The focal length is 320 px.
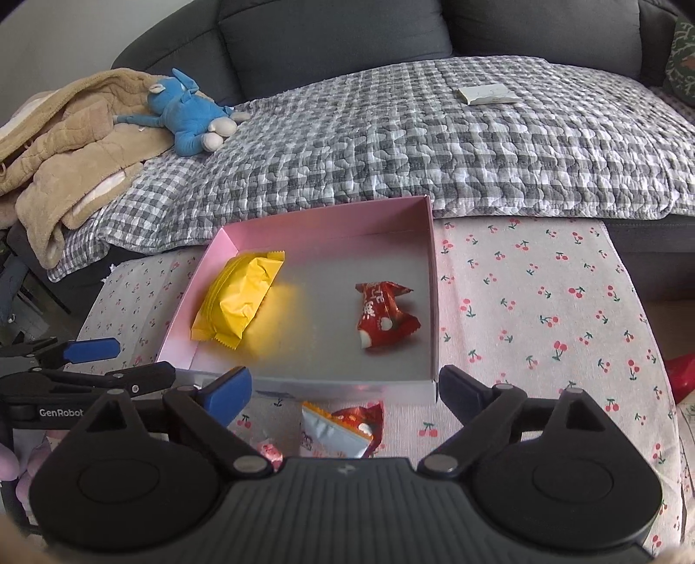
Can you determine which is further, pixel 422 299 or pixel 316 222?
pixel 316 222

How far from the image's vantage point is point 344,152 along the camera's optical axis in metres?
0.376

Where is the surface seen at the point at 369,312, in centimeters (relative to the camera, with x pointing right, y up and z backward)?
(2.0, -1.4, -26.0)

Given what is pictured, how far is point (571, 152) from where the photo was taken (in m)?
0.280

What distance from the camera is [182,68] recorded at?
2.272ft

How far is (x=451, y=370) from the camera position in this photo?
0.123 meters

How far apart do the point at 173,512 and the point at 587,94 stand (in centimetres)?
66.0

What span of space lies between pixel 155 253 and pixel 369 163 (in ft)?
1.268

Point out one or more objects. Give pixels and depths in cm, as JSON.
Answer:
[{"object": "red-and-white packet", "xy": [342, 427], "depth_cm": 18.1}]

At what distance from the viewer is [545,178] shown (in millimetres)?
289

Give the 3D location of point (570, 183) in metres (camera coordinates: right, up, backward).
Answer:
(0.252, 0.125, -0.281)

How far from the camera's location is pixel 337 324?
300 mm

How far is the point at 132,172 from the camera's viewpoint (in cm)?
61.6

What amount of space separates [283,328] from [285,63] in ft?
2.304

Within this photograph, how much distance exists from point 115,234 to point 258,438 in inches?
19.32

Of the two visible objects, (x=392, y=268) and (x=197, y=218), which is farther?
(x=197, y=218)

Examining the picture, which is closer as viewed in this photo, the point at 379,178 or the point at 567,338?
the point at 567,338

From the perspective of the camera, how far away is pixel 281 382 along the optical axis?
0.224 m
